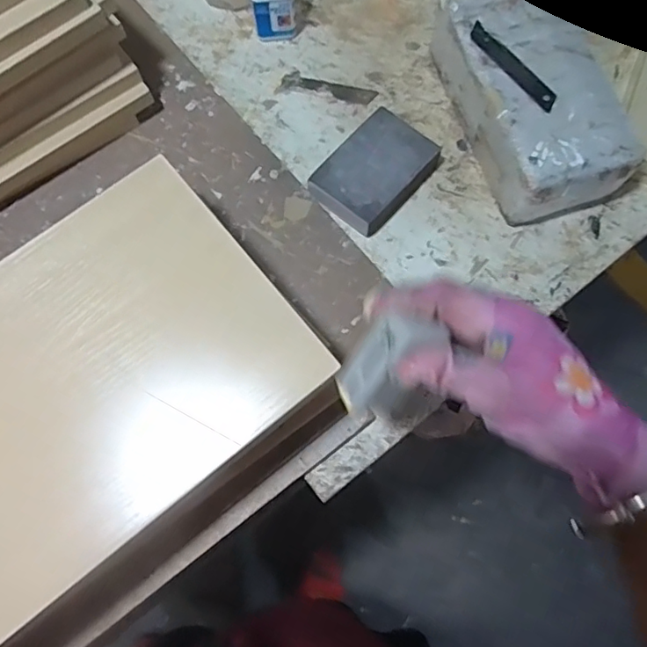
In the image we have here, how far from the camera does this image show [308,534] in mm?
1205

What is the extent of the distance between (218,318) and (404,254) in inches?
7.59

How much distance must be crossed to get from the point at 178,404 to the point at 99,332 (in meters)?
0.069

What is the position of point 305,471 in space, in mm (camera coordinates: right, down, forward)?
(-13, 110, 403)

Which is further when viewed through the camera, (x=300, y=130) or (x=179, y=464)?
(x=300, y=130)

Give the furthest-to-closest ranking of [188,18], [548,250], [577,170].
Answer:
[188,18]
[548,250]
[577,170]

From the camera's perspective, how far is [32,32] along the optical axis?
0.383 meters

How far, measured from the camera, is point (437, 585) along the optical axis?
3.983 feet

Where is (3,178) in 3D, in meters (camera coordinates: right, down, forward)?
(-0.265, -0.120, 0.447)

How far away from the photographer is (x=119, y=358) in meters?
0.332

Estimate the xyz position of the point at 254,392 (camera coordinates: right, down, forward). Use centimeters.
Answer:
(-4.2, 4.2, 32.6)

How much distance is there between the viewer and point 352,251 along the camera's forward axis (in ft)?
1.471

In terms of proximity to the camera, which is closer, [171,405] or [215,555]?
[171,405]

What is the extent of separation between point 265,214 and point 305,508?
2.975ft

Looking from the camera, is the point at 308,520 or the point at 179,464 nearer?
the point at 179,464

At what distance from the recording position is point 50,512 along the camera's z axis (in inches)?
12.04

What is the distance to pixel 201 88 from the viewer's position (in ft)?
1.652

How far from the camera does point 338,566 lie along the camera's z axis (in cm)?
118.9

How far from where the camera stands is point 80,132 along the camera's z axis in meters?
0.458

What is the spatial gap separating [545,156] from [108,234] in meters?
0.325

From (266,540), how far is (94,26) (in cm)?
106.2

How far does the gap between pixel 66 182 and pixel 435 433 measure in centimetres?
98.5

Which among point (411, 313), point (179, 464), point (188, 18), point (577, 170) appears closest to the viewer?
point (411, 313)
